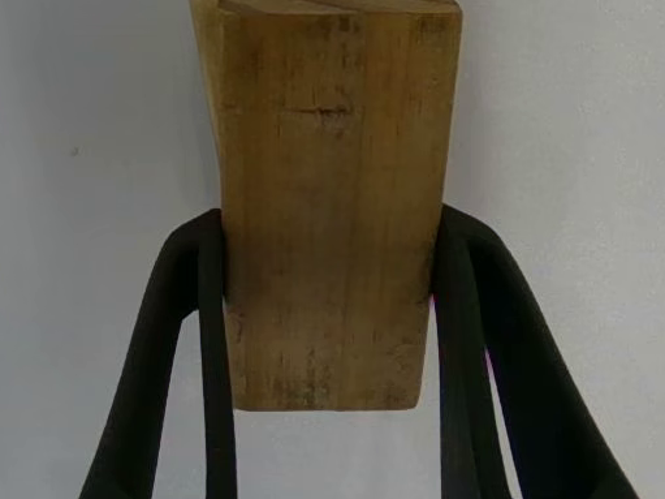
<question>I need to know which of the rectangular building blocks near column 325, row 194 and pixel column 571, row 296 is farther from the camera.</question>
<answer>Pixel column 571, row 296, it's more distant.</answer>
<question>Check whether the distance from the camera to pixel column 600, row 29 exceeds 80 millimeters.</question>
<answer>Yes.</answer>
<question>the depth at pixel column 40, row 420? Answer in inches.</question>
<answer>8.2 inches or so.</answer>
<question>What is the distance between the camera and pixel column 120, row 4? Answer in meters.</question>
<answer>0.176 meters, roughly.</answer>
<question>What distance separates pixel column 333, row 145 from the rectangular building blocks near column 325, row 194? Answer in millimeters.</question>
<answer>Looks like 7 millimeters.</answer>
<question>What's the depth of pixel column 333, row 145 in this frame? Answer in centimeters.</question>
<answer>About 11.7 centimeters.</answer>
